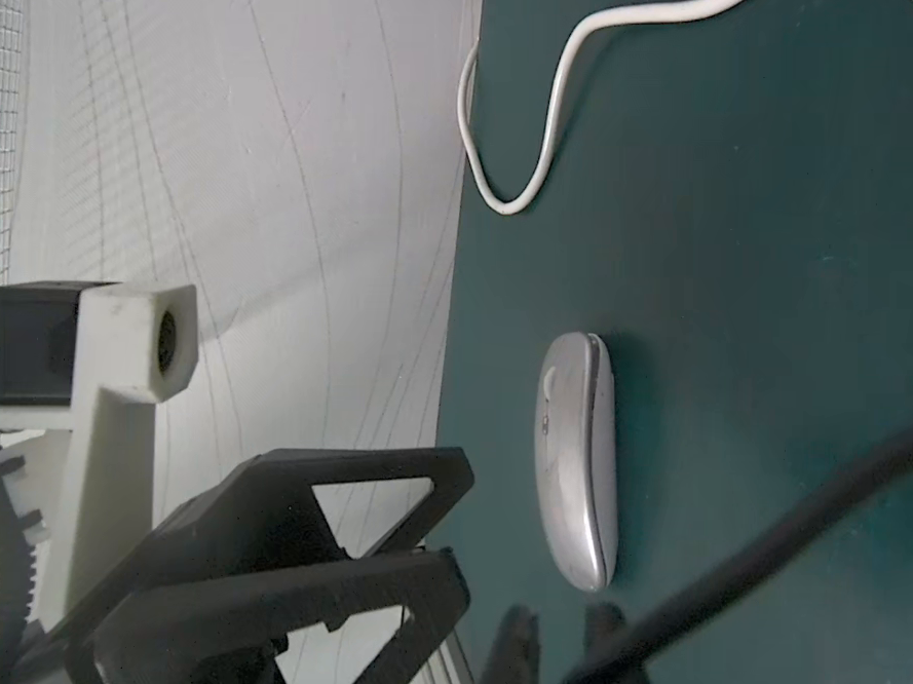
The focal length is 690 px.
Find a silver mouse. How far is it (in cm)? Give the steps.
Position in the image: (573, 386)
Endpoints: (535, 463), (614, 460)
Apparent size = sqrt((614 - 535)^2 + (463 - 460)^2) = 79 px
Physical size: about 3.7 cm
Distance = focal length * physical size / apparent size = 690 * 3.7 / 79 = 32.3 cm
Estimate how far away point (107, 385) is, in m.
0.182
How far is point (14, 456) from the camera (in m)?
0.193
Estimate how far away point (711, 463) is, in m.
0.257
